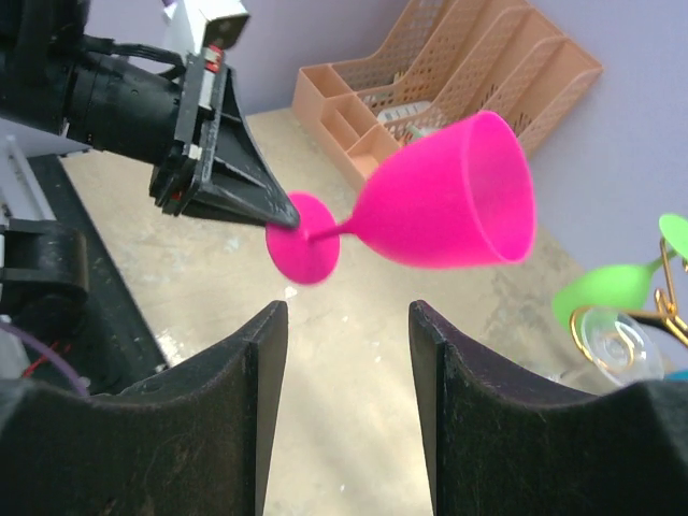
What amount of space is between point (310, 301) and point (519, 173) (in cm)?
38.9

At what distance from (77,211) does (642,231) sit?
34.16 inches

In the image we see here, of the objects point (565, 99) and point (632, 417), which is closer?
point (632, 417)

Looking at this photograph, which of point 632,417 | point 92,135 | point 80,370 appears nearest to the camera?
point 632,417

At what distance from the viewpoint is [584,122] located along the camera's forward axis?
0.707 m

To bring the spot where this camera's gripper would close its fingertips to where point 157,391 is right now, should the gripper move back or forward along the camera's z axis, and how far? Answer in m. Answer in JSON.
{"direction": "back", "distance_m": 0.078}

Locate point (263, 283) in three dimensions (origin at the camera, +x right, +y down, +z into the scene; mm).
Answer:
(-121, 27, 586)

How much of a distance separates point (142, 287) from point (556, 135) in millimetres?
719

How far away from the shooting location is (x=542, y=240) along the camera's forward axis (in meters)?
0.809

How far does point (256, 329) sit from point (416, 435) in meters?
0.477

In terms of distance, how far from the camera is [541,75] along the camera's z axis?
71.9 cm

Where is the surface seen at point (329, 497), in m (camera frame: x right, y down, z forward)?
(-0.024, 0.260, 0.467)

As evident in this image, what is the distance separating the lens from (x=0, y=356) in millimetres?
440

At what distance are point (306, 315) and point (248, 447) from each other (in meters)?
0.489

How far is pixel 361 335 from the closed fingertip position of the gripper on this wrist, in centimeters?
44.6

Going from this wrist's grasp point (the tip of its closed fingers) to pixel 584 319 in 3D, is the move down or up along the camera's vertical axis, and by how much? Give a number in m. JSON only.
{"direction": "down", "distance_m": 0.027}

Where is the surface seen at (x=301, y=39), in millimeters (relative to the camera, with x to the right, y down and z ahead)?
(-88, -398, 744)

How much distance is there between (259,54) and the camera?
2.351 ft

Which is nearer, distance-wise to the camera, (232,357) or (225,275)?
(232,357)

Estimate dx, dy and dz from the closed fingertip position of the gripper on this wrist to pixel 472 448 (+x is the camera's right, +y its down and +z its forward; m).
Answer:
(0.022, 0.017, -0.076)

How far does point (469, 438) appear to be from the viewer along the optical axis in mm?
76

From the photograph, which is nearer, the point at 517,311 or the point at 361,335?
the point at 361,335

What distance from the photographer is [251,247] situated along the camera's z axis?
2.002 ft

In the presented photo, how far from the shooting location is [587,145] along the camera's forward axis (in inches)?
28.28

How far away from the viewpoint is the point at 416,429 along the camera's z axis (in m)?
0.538

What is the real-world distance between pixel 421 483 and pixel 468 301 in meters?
0.285

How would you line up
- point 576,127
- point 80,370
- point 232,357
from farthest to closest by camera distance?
point 576,127 → point 80,370 → point 232,357
